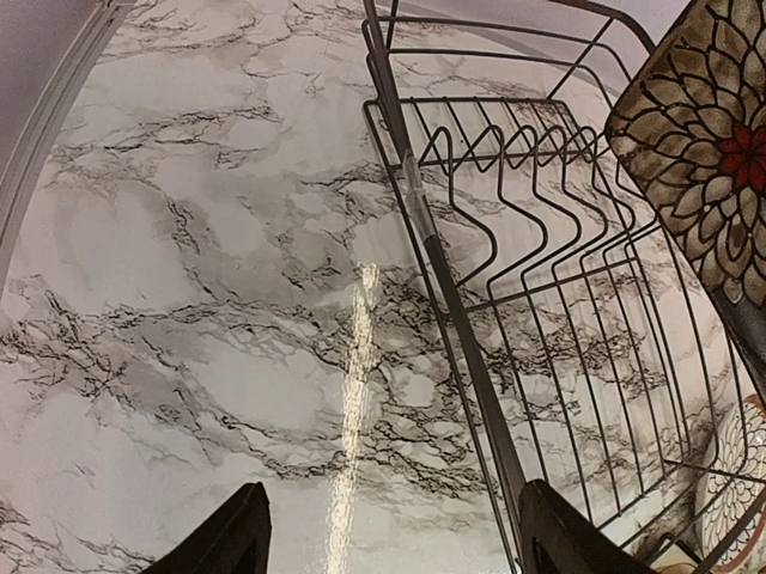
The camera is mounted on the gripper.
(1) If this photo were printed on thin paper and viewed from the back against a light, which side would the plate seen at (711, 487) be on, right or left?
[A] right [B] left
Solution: B
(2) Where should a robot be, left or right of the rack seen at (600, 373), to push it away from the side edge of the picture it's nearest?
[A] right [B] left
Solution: A
